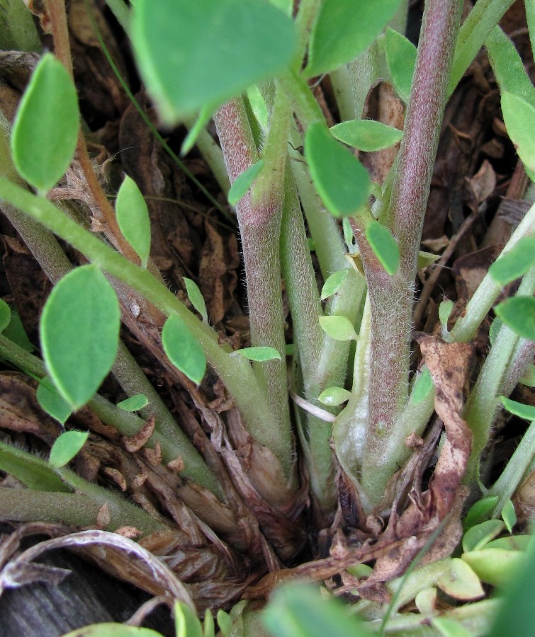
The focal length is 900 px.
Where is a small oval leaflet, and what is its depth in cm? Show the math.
Location: (81, 333)
Edges: (74, 408), (86, 265)
Apparent size = √((86 - 74)² + (408 - 265)²) = 144 px
Actual size ≈ 1.4 cm
Depth = focal length × actual size / apparent size = 900 × 1.4 / 144 = 8.8 cm
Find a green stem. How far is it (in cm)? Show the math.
Location: (262, 257)
Edges: (242, 102), (288, 473)
Apparent size = √((288 - 242)² + (473 - 102)²) = 374 px
Actual size ≈ 5.1 cm
Depth = focal length × actual size / apparent size = 900 × 5.1 / 374 = 12.3 cm
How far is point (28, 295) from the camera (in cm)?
14.6
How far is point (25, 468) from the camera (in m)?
0.123
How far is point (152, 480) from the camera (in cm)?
13.2
